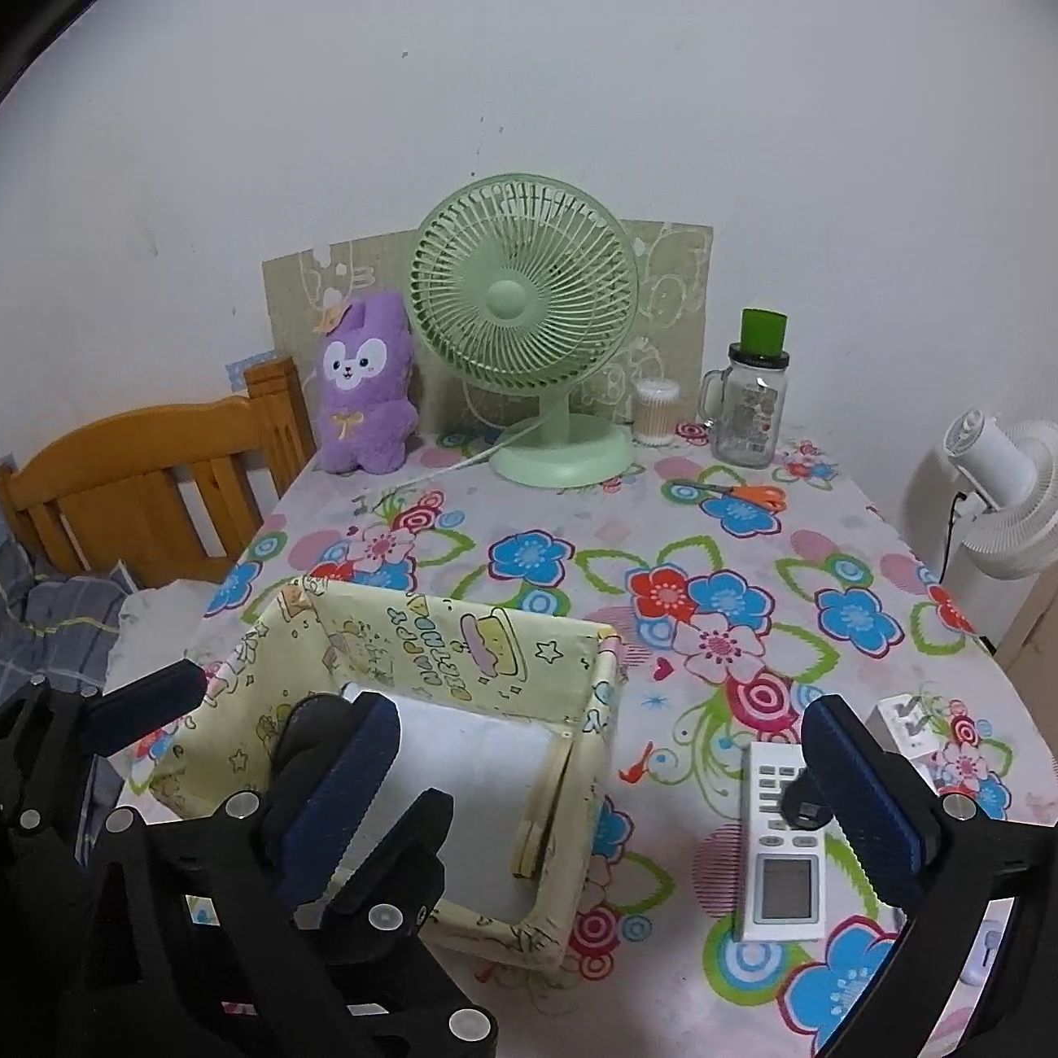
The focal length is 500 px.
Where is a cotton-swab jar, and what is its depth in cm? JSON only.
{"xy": [657, 410], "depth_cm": 59.3}
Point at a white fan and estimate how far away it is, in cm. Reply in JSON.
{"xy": [1018, 495], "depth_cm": 57.2}
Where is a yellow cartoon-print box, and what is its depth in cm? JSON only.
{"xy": [456, 635], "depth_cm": 25.2}
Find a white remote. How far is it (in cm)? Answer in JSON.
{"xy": [782, 846], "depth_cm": 21.5}
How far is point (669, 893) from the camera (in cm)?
21.4
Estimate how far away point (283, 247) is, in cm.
46.2
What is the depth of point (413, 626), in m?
0.255
